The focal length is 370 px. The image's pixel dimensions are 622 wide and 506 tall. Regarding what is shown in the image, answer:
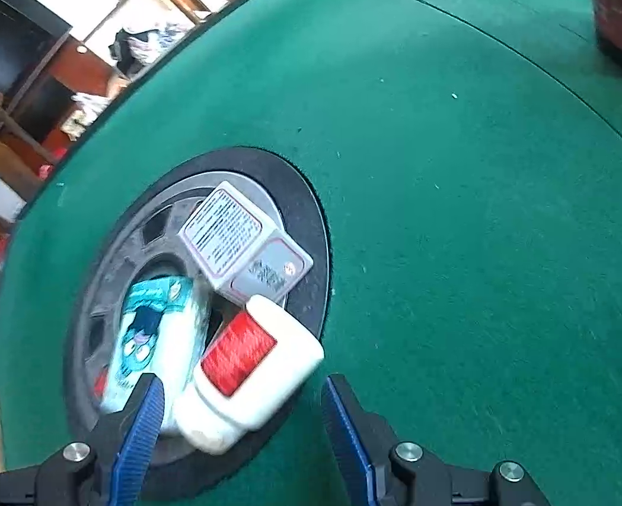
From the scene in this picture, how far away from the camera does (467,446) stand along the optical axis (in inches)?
4.00

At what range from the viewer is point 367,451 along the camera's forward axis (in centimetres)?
7.6

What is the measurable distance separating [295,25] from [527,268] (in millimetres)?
293

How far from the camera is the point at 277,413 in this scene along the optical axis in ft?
0.459

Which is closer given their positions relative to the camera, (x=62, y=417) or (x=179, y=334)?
(x=179, y=334)

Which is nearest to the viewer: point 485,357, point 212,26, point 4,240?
point 485,357

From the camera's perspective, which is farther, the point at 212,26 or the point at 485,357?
the point at 212,26

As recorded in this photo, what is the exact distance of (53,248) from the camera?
36.2 cm

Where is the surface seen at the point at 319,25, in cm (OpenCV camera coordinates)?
(1.6, -19.7, 27.5)

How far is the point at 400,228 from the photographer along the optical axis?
0.154 metres

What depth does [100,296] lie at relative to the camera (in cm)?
24.7

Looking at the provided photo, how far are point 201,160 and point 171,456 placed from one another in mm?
202

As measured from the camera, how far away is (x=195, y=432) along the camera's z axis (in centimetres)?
11.6

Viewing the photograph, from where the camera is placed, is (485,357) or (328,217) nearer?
(485,357)

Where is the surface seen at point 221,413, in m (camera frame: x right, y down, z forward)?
(-0.030, 0.055, 0.116)

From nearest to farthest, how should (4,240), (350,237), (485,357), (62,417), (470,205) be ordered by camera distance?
(485,357)
(470,205)
(350,237)
(62,417)
(4,240)

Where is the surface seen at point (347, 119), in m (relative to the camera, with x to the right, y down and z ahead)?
(0.023, -0.077, 0.201)

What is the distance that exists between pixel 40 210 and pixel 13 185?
21.51 inches

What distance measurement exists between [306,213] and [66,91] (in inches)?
89.88

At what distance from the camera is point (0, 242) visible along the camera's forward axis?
2.038 meters

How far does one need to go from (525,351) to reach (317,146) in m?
0.149

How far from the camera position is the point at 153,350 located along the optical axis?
0.525 ft

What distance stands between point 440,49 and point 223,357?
0.210 meters
